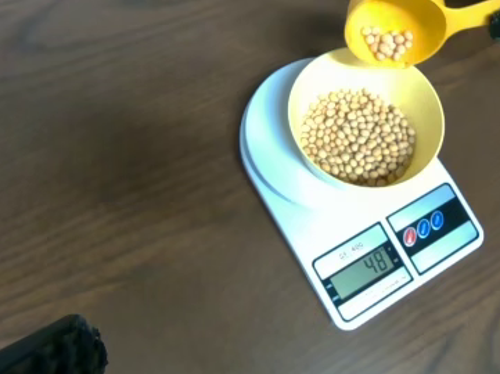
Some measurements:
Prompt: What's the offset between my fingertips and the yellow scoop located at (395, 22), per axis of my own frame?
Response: Right 5.1 centimetres, up 3.9 centimetres, forward 23.9 centimetres

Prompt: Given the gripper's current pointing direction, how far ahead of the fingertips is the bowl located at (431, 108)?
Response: 27.5 centimetres

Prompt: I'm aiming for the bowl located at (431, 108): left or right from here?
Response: Right

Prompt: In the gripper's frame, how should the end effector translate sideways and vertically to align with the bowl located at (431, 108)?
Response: Right 9.0 centimetres, down 2.9 centimetres

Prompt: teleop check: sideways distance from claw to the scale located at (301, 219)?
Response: Left 1.3 centimetres

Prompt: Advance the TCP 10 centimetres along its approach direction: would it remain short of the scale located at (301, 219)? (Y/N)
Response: Y

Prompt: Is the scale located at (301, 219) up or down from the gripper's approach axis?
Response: Down

